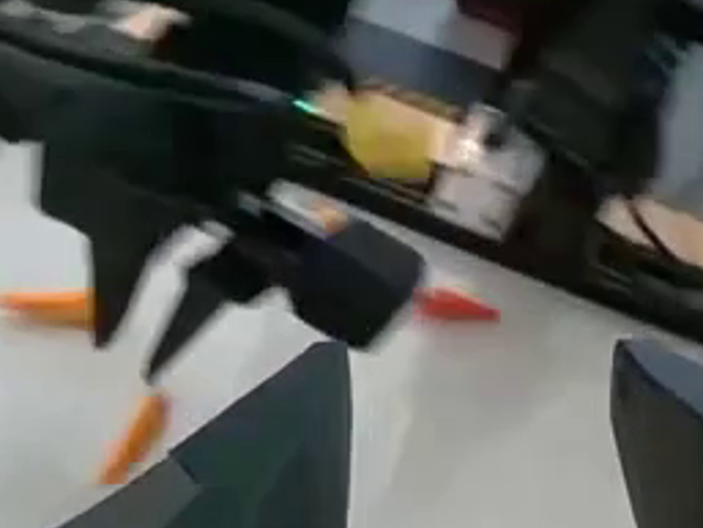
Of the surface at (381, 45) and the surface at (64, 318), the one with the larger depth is the surface at (381, 45).
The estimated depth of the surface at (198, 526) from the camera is 0.065 m.
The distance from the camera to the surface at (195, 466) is 0.074 m.
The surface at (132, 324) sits 0.471 m from the camera.
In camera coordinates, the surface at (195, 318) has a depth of 0.351 m.
